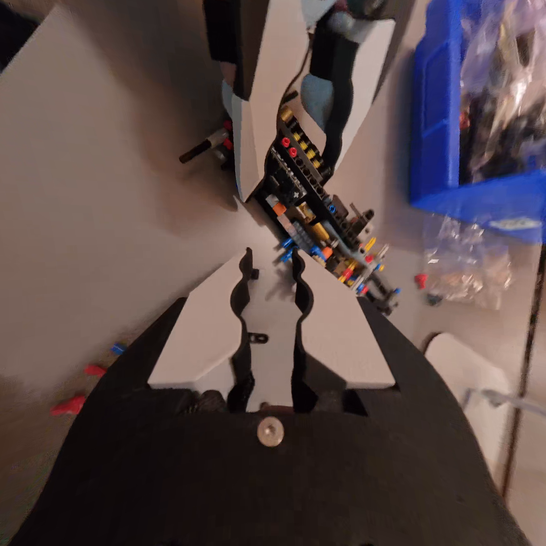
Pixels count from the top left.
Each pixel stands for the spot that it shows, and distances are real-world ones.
Going straight from point [111, 257] to point [402, 10] covers 21.7 centimeters.
The distance between the camera and point [308, 221] comes out to 17.6 centimeters.
Seen from the camera, of point [402, 10] and point [511, 390] the further one is point [511, 390].
